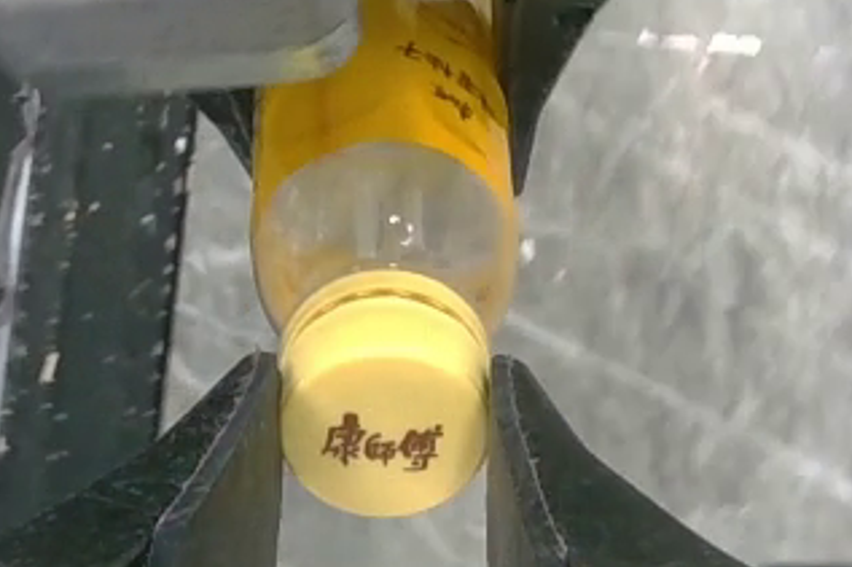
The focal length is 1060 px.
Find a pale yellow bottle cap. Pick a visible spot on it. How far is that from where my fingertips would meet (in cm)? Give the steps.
Where the fingertips would meet: at (381, 387), depth: about 14.9 cm
Pale yellow bottle cap: at (385, 353), depth: about 14.2 cm
Ahead = object depth - fingertip depth = 14.2 - 14.9 = -0.7 cm
Right of the fingertips: about 0.1 cm
Down from the fingertips: about -0.5 cm
Distance = sqrt(ahead^2 + right^2 + down^2) = sqrt((-0.7)^2 + 0.1^2 + (-0.5)^2) = 0.9 cm
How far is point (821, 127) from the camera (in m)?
0.394
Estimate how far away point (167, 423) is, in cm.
40.8
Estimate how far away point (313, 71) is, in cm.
12.1
